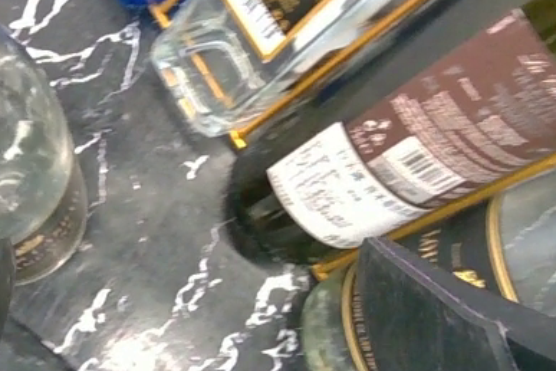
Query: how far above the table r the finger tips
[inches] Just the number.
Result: 8.2
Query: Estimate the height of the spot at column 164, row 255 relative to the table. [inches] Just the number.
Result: 0.0
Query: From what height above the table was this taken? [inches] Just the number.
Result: 14.0
